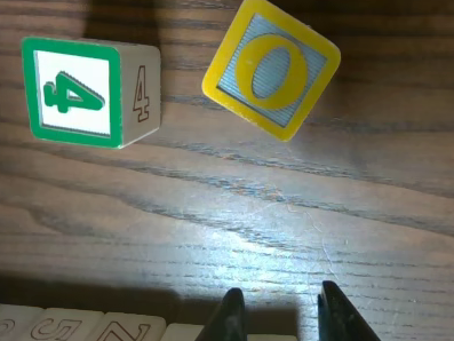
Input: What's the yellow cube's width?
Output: 30 millimetres
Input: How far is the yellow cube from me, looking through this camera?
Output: 99 millimetres
